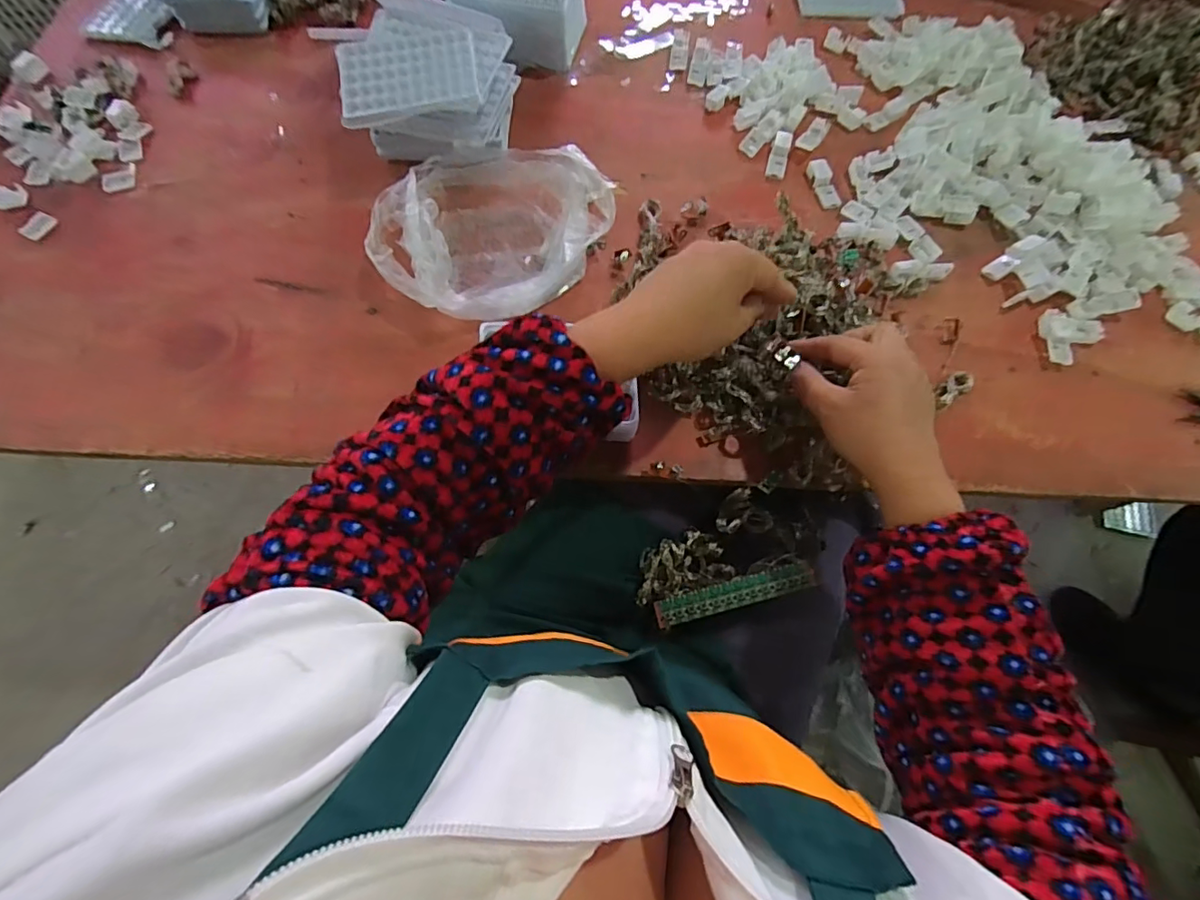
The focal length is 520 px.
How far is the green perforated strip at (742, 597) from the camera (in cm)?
42.0
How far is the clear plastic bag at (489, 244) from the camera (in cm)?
47.0
